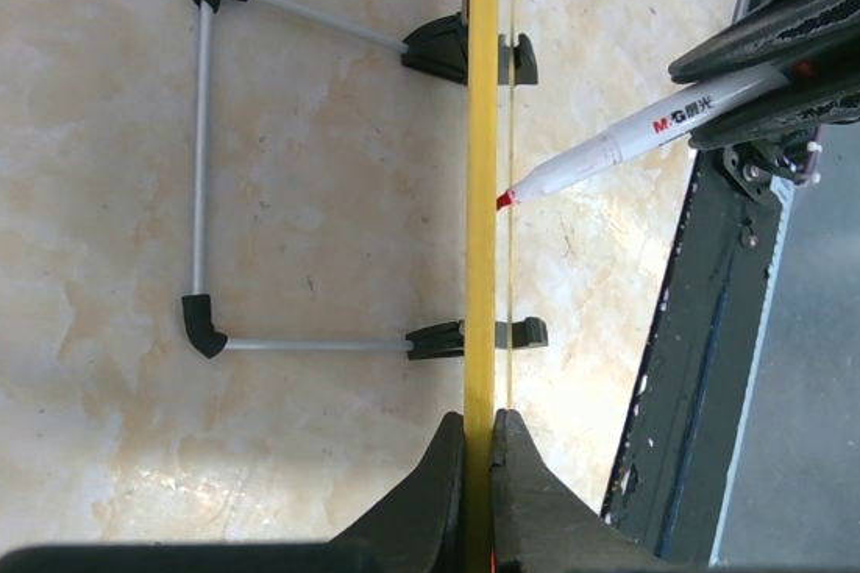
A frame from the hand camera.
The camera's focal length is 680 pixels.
For the fingertips to be even with the marker at (707, 99), the arm must advance 0.07 meters.
Laterally, the marker at (707, 99) lies away from the gripper tips by 0.05 meters right.
